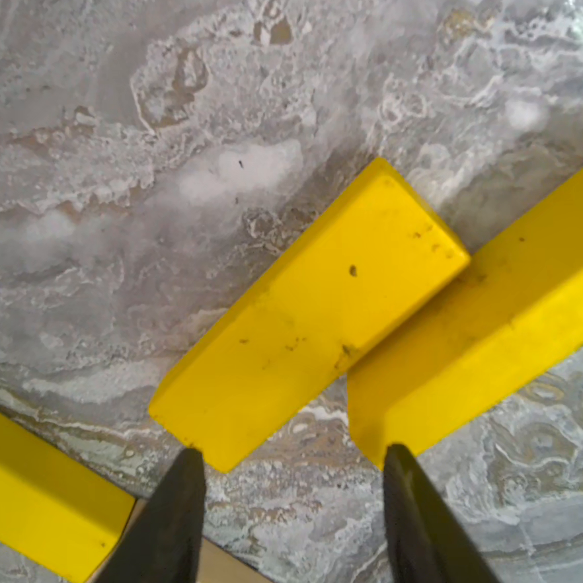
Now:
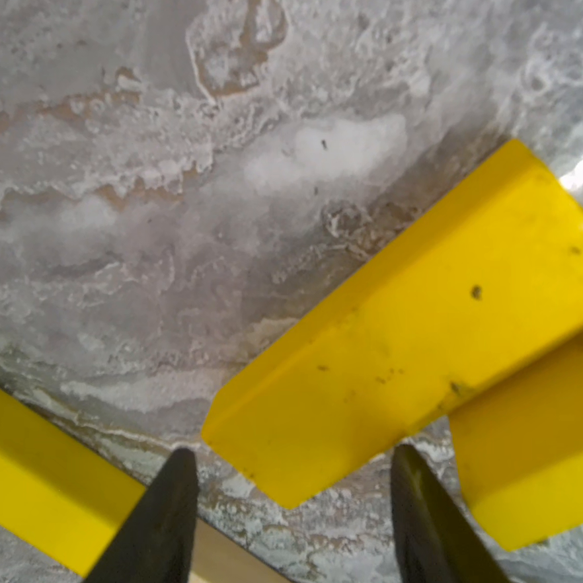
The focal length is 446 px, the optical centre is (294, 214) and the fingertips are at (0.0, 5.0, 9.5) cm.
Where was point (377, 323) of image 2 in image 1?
[283, 300]
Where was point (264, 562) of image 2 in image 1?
[211, 541]
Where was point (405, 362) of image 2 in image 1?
[306, 331]
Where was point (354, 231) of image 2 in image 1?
[268, 232]
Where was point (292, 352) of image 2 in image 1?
[220, 331]
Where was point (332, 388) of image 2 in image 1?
[252, 358]
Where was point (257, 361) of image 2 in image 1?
[195, 347]
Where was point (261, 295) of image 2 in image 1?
[197, 289]
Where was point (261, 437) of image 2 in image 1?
[199, 407]
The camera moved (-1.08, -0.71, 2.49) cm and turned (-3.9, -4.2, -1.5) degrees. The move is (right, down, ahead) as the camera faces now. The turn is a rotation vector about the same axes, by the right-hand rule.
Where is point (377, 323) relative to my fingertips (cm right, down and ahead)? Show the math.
Same point in image 1: (283, 300)
Lens distortion: small
Without the rotation = (283, 300) rotated by (3.9, 4.2, 1.5) degrees = (314, 269)
Parallax in x = 314 - 377 = -63 px
Pixels from centre = 314 - 294 = 20 px
Depth = (focal length * move right - pixels from centre * move ahead) / parallax = (446 * (-1.08) - 20 * 2.49) / (-63) = (-481.68 - 49.8) / (-63) = -531.48 / (-63) = 8.4 cm
Right of the camera: about 1.6 cm
Down from the camera: about 1.9 cm
Offset = (right, down, depth) - fingertips = (1.6, 1.9, 8.4) - (0.0, 5.0, 9.5) = (1.6, -3.1, -1.1) cm
Between the fingers? no
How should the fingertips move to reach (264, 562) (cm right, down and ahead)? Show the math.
Same point in image 1: (211, 541)
Lens distortion: small
Without the rotation = (211, 541) rotated by (3.9, 4.2, 1.5) degrees = (240, 492)
Parallax in y = 492 - 562 = -70 px
Pixels from centre = 492 - 214 = 278 px
Depth = (focal length * move down - pixels from centre * move ahead) / parallax = (446 * (-0.71) - 278 * 2.49) / (-70) = (-316.66 - 692.22) / (-70) = -1008.88 / (-70) = 14.4 cm
Right of the camera: about -1.0 cm
Down from the camera: about 10.5 cm
Offset = (right, down, depth) - fingertips = (-1.0, 10.5, 14.4) - (0.0, 5.0, 9.5) = (-1.0, 5.5, 4.9) cm
Between the fingers? no
